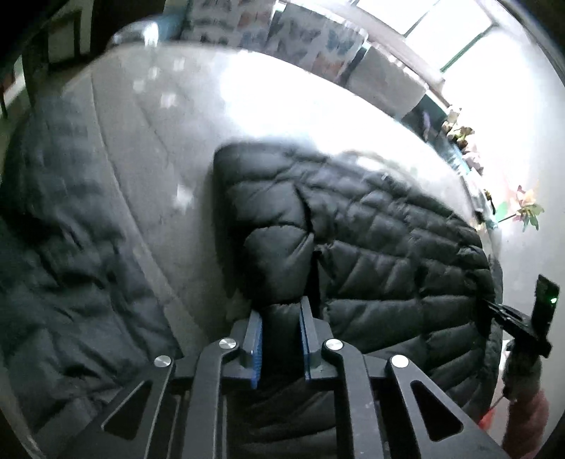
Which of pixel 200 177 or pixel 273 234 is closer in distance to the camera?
pixel 273 234

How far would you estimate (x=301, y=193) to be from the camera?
0.182 metres

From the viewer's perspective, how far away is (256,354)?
0.075 m

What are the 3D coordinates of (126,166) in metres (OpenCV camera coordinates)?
(-0.144, -0.070, 0.156)

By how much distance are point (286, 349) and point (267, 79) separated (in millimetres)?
379

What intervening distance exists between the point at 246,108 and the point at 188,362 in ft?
0.928

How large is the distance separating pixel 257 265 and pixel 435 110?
88.47 inches

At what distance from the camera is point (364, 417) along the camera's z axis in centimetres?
4.1

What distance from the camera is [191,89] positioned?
0.220m

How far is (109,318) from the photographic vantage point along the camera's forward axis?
111 millimetres

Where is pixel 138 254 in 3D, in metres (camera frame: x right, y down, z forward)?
(-0.108, 0.009, 0.139)

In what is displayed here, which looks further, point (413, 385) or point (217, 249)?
point (217, 249)

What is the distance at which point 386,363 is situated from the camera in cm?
6.7

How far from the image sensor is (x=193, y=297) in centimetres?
14.7

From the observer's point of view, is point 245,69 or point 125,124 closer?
point 125,124

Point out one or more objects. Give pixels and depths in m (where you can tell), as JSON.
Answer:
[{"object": "dark grey blanket", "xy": [60, 275]}, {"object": "grey quilted bed", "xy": [170, 148], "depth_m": 0.180}, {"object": "black quilted puffer jacket", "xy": [371, 240]}, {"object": "window", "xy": [470, 35]}]

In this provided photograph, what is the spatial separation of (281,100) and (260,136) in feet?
0.343

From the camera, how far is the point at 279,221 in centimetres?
14.6
